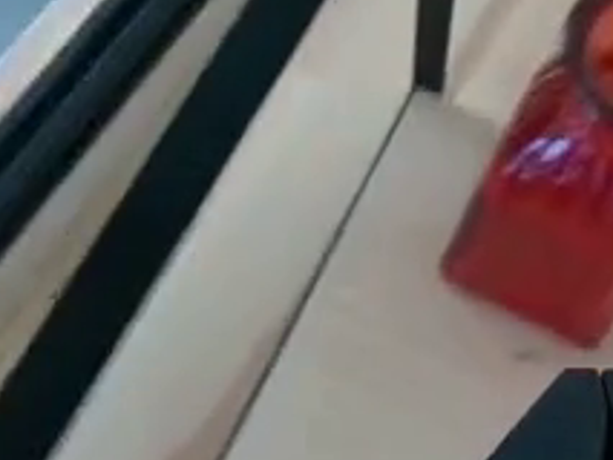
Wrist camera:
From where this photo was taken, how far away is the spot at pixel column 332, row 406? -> 26.1 cm.
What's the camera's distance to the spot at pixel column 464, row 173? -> 28.2 cm.
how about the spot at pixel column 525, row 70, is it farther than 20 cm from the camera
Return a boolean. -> True
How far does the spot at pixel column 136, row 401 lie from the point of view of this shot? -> It's about 31.0 cm away.
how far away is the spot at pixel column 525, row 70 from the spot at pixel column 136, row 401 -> Approximately 17.9 cm.
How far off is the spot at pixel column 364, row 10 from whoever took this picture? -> Looks like 35.6 cm.
